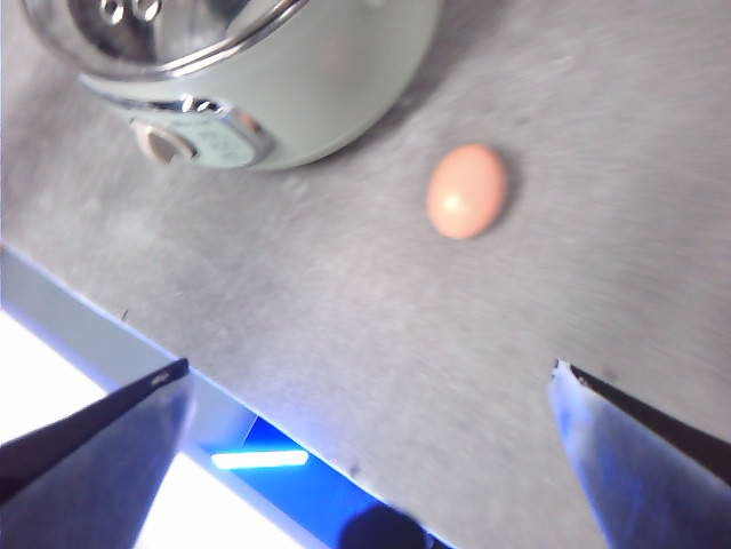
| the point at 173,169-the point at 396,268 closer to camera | point at 396,268 |
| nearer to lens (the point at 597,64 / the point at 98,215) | point at 597,64 |
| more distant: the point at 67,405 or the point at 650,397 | point at 67,405 |
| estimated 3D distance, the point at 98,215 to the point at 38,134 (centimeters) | 12.3 |
